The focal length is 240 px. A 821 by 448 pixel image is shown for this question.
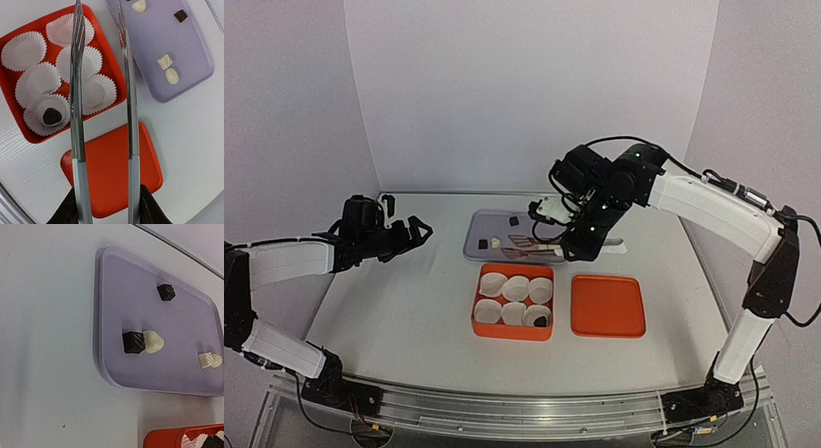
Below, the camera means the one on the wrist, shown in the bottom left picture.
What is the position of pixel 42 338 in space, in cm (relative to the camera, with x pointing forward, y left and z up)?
(24.8, 7.6, -0.2)

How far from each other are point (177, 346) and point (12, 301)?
0.859 ft

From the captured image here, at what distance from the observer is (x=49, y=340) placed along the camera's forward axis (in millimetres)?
253

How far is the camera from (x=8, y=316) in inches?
9.15

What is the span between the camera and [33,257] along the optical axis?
0.277m

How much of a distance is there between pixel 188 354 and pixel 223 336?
14.1 centimetres

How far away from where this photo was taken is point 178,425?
32.4 cm

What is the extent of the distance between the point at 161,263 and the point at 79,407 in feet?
1.070

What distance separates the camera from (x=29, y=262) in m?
0.270

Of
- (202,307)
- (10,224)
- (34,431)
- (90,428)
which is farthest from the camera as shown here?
(202,307)

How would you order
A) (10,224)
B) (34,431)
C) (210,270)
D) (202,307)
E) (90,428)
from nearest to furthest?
1. (34,431)
2. (90,428)
3. (10,224)
4. (202,307)
5. (210,270)

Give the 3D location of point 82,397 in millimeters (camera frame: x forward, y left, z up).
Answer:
(252, 32, -67)

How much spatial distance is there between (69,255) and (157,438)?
0.267 metres

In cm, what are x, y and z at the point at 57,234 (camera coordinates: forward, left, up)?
(31.4, 7.7, 14.6)

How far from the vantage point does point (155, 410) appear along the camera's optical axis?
0.307 m

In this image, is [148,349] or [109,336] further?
[148,349]

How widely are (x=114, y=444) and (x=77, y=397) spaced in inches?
2.81

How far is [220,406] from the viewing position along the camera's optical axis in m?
0.406

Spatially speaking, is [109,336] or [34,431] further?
[109,336]

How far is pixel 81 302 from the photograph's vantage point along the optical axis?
0.296 m

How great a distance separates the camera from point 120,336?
31.2cm

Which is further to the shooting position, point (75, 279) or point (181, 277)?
point (181, 277)

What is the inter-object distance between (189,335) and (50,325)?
10.10 inches
